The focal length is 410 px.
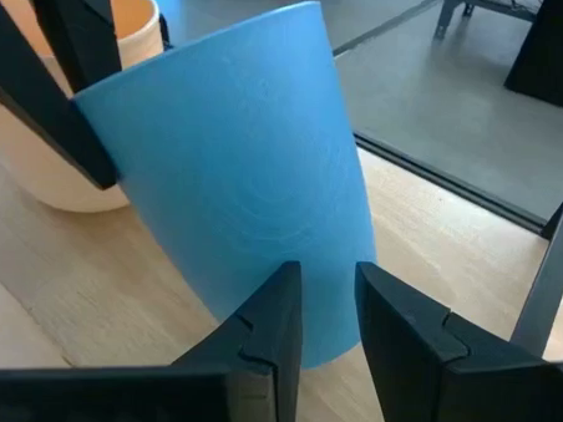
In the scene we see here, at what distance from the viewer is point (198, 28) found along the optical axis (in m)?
2.727

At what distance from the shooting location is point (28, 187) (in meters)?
0.203

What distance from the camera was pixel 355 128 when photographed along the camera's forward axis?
197.3 centimetres

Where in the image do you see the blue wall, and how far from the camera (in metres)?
(239, 173), 0.098 metres

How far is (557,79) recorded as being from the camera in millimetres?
2029

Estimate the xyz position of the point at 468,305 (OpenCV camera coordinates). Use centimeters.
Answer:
(8.7, 4.4, 18.5)

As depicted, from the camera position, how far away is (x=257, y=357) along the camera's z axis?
5.9cm

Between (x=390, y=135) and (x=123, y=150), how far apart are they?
6.440ft

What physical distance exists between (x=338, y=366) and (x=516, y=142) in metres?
2.124

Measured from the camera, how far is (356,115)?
2.052 m

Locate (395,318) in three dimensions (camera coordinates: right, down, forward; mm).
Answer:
(22, 21, 78)

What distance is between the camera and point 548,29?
6.315 ft

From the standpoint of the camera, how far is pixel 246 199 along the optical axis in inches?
3.98

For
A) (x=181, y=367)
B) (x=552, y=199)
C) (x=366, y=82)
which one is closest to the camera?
(x=181, y=367)

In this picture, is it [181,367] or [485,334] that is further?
[485,334]

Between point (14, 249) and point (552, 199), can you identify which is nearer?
point (14, 249)

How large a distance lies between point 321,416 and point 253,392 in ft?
0.432

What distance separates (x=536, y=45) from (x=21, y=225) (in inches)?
96.21
